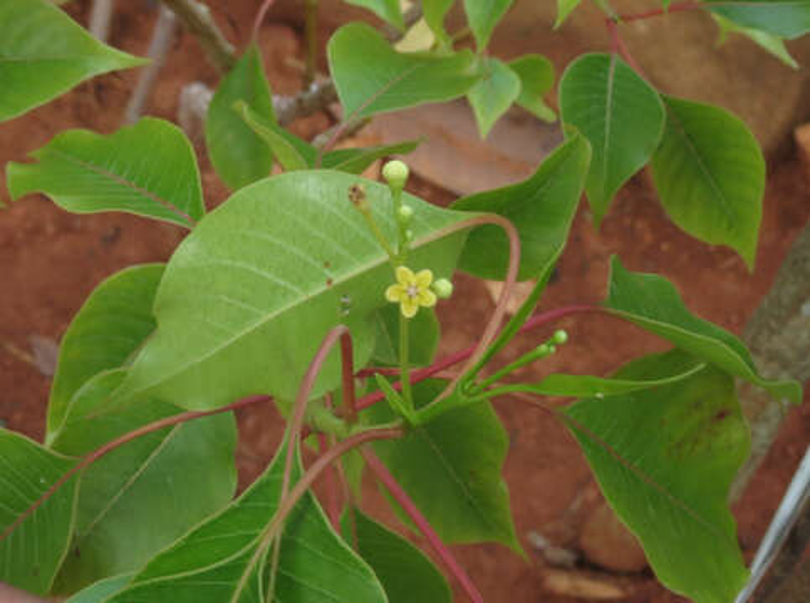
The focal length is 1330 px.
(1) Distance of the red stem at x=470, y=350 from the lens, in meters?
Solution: 0.346
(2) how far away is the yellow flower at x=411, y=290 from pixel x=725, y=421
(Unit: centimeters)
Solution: 12.3
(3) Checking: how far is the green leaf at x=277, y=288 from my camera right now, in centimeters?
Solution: 29.7
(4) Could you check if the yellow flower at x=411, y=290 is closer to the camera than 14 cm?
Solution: No
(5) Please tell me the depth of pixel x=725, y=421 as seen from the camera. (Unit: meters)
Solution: 0.364
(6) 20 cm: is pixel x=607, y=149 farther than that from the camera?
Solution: Yes
